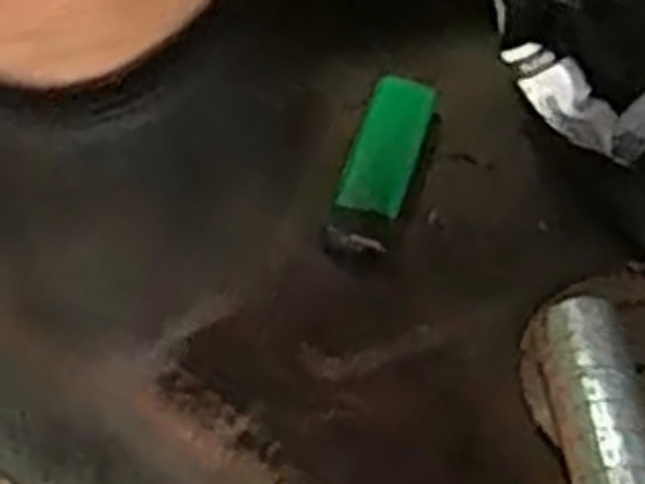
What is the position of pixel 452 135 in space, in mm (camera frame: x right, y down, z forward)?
(49, -40, 477)

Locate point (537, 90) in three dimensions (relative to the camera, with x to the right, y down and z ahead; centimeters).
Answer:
(7.4, -5.2, 43.7)

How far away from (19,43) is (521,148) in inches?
10.61

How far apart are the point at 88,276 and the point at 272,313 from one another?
61 millimetres

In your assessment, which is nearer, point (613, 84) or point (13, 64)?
point (13, 64)

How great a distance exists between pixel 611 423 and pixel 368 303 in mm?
94

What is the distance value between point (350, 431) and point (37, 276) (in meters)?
0.113

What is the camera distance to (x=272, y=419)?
386 mm

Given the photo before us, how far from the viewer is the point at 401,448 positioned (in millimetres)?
381

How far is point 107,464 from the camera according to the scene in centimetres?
42.5

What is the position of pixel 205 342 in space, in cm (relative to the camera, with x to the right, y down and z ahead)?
(-3.8, 3.2, 40.2)

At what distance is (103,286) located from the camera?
410 mm

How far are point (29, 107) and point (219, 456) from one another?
16.8 centimetres

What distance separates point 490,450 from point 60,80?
198 mm

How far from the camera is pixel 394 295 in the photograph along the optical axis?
0.421m

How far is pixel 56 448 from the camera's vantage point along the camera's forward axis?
439 mm

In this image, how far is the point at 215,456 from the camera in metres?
0.384

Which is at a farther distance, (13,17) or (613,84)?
(613,84)

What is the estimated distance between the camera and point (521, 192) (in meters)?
0.463

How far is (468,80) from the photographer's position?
0.491m
